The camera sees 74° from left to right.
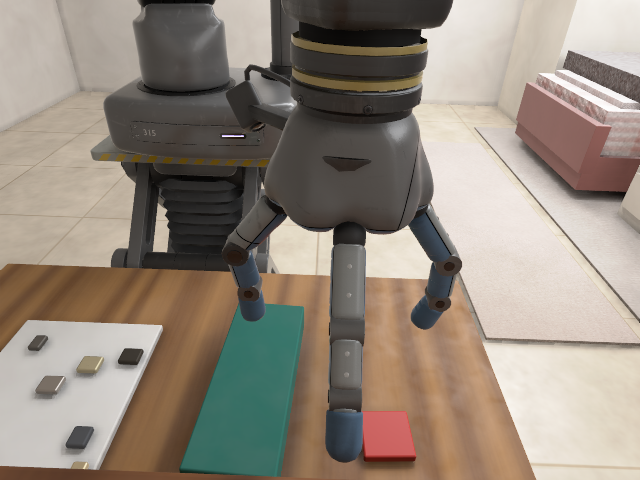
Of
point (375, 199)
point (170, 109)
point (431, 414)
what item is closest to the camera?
point (375, 199)

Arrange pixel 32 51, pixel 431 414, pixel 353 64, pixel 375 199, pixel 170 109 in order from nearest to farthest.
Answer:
pixel 353 64
pixel 375 199
pixel 431 414
pixel 170 109
pixel 32 51

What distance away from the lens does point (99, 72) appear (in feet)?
13.25

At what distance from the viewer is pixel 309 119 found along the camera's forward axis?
18.6 centimetres

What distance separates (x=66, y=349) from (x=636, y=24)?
148.84 inches

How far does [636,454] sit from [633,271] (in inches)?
38.61

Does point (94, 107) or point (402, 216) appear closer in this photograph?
point (402, 216)

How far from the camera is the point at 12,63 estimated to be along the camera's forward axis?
3.23 metres

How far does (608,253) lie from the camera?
2007 millimetres

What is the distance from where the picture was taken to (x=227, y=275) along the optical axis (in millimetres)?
558

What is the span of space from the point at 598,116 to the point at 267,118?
8.602 feet

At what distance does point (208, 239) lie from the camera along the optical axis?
77.9cm

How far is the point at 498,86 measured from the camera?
402.2 cm

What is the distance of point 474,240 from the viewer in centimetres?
206.2

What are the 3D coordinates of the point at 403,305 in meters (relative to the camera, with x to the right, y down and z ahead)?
(0.102, 0.080, 0.519)

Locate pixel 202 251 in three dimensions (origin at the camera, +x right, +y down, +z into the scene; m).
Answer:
(-0.218, 0.021, 0.791)

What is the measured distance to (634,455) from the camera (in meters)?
1.19

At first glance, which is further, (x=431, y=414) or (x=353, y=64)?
(x=431, y=414)

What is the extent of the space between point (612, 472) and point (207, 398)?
1.29 meters

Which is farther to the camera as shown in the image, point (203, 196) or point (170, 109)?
point (203, 196)

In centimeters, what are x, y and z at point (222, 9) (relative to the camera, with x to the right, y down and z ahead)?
(-85.3, -201.6, 372.3)

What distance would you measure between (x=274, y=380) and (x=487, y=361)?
0.760ft

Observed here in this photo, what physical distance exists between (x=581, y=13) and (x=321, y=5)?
11.601ft
